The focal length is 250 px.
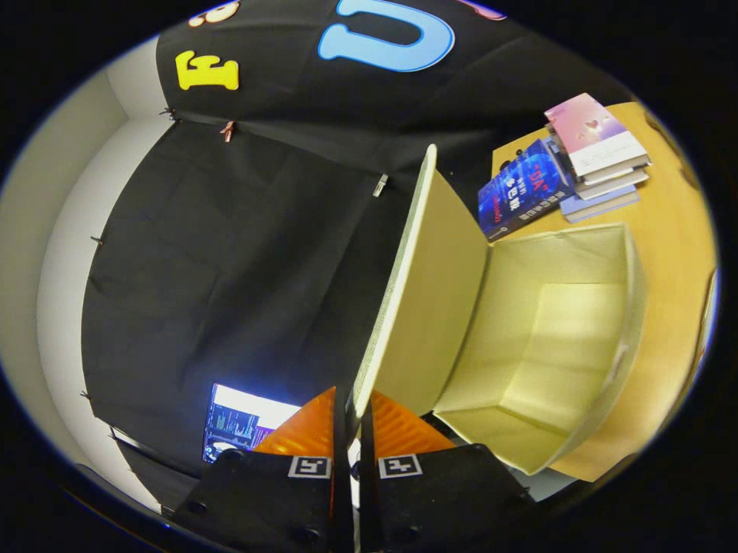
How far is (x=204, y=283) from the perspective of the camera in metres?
0.738

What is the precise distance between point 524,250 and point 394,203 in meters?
0.720

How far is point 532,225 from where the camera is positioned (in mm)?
461

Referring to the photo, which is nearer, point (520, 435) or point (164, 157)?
point (520, 435)

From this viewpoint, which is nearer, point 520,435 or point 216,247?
point 520,435

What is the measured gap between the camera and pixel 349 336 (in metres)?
0.870

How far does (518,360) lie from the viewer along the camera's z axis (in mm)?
335

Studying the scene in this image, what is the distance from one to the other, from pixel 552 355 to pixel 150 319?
114.6 centimetres

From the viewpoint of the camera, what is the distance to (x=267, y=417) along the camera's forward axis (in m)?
0.678

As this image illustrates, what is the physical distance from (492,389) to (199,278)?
90.0 centimetres

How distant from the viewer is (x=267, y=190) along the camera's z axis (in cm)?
80.7

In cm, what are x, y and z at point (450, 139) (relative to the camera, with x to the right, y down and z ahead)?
(28.3, -53.8, 70.9)

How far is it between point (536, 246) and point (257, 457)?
36.0cm

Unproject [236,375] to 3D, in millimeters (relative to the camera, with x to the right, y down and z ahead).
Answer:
(-468, 401, 744)

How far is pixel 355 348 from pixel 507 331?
641 millimetres

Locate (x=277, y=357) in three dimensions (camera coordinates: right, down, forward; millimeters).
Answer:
(-316, 321, 790)

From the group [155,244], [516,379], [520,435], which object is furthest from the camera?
[155,244]

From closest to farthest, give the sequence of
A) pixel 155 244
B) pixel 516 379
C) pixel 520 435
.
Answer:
pixel 520 435 < pixel 516 379 < pixel 155 244

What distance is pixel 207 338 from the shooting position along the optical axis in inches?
28.50

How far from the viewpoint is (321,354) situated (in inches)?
32.97

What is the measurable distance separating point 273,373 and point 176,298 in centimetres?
47.0

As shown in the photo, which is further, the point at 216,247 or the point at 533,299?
the point at 216,247

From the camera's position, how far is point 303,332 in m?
0.822
